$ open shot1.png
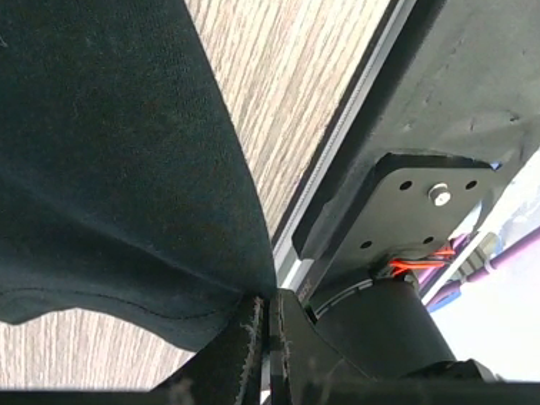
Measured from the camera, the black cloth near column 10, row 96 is 152 mm away.
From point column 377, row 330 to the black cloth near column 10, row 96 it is 191 mm.
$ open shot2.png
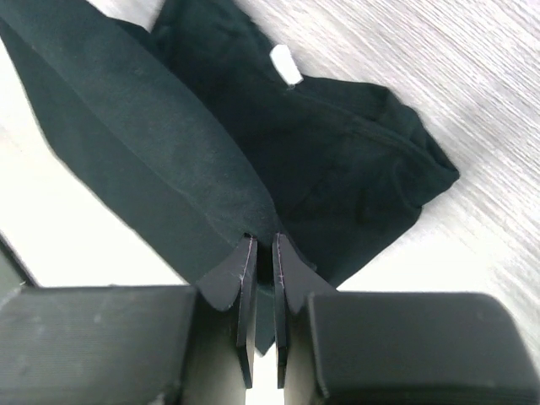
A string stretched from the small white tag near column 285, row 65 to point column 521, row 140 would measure 181 mm.
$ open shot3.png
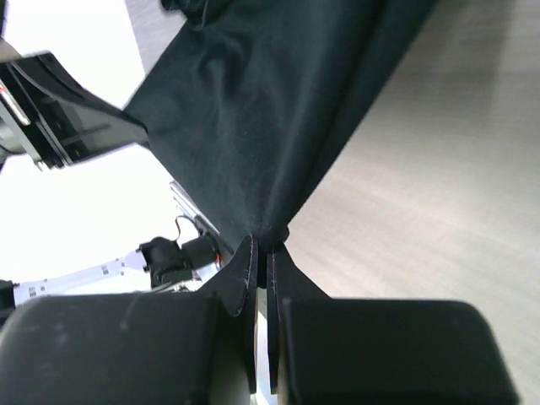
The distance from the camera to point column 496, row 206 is 171 mm.
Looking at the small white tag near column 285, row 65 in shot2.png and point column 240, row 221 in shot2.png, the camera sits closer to point column 240, row 221 in shot2.png.
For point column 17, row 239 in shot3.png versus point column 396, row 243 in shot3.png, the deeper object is point column 17, row 239 in shot3.png.
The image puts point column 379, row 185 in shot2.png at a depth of 252 mm.
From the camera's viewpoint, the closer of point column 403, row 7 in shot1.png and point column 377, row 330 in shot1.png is point column 403, row 7 in shot1.png.
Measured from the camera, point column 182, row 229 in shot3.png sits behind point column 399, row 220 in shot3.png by 660 mm.
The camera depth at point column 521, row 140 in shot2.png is 233 mm.
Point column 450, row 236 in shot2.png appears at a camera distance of 251 mm.
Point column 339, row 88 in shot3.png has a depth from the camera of 188 mm.
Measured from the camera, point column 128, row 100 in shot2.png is 178 mm away.
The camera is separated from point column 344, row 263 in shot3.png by 311 mm.
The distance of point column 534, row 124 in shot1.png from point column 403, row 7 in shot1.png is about 106 mm.
